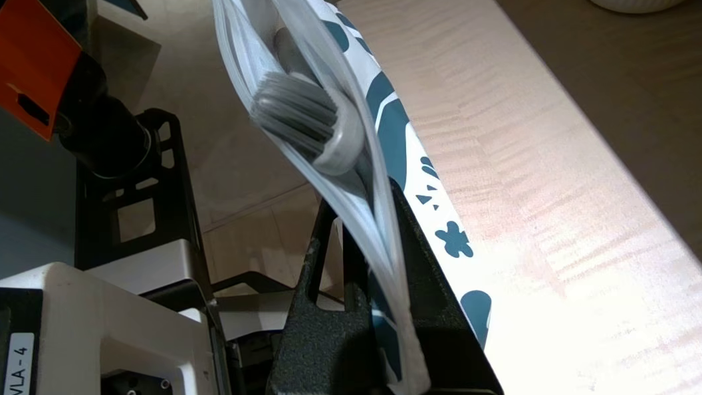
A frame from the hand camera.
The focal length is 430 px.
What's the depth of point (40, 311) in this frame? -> about 22.0 cm
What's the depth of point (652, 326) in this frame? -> about 25.3 cm
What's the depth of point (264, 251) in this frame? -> about 119.2 cm
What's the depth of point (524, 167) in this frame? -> about 31.2 cm
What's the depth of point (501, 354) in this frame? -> about 25.9 cm
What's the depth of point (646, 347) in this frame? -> about 24.9 cm
